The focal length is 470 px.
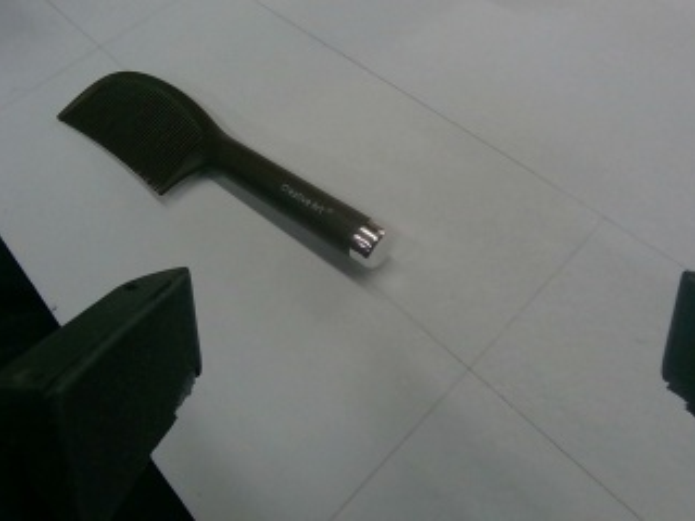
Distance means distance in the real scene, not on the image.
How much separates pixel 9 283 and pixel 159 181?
145 millimetres

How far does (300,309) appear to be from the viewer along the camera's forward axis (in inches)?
8.14

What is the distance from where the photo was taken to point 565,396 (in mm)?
171

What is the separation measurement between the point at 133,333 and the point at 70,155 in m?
0.244

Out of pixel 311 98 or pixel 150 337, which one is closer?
pixel 150 337

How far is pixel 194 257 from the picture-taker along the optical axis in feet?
0.749

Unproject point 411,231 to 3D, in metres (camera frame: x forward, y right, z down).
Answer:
(0.215, 0.030, -0.013)

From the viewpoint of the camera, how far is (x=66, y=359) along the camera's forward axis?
0.064 m

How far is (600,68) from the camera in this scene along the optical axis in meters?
0.241

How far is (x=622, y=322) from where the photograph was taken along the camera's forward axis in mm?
179

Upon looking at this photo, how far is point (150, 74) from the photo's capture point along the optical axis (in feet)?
0.932

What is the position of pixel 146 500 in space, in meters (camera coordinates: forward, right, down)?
(0.182, -0.075, 0.090)

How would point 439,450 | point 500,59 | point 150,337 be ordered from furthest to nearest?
point 500,59 → point 439,450 → point 150,337

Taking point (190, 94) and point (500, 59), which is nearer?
point (500, 59)

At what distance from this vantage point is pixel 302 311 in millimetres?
206

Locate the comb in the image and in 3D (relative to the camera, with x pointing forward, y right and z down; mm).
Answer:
[216, 157], at (238, -64, -51)

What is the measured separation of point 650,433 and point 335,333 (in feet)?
0.407

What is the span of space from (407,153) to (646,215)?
0.373ft
